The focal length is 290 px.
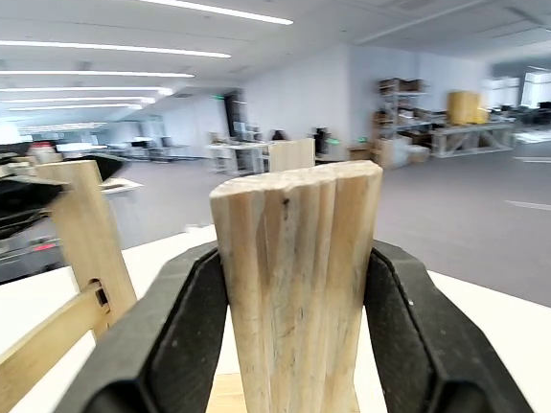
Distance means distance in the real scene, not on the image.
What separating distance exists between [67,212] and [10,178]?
4.3cm

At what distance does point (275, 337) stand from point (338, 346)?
0.067ft

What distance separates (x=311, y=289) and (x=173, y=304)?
0.123 ft

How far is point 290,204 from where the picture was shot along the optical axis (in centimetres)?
7.4

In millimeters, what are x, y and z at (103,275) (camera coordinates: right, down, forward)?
(-145, 59, 250)

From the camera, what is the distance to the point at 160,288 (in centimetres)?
6.7

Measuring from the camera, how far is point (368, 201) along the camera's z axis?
2.96 inches

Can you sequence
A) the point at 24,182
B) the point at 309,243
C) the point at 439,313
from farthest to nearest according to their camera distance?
the point at 24,182
the point at 309,243
the point at 439,313

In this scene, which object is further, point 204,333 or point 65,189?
point 65,189

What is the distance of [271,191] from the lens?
7.3cm

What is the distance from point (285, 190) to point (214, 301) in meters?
0.035

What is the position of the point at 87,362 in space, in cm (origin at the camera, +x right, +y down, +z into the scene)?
(-3.4, 2.8, 5.3)

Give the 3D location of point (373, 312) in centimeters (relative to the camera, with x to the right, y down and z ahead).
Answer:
(2.7, 2.9, 7.7)

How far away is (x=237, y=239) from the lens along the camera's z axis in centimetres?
7.7

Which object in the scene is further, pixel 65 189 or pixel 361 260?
pixel 65 189

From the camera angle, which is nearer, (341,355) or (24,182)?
(341,355)

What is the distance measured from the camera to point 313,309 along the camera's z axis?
0.082 meters

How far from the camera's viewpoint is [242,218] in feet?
0.248

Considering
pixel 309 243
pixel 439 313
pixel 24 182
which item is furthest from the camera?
pixel 24 182

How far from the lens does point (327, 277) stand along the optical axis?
8.0 centimetres

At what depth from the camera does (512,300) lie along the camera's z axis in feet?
1.163

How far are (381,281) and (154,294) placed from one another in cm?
5.5

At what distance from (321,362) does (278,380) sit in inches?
0.61
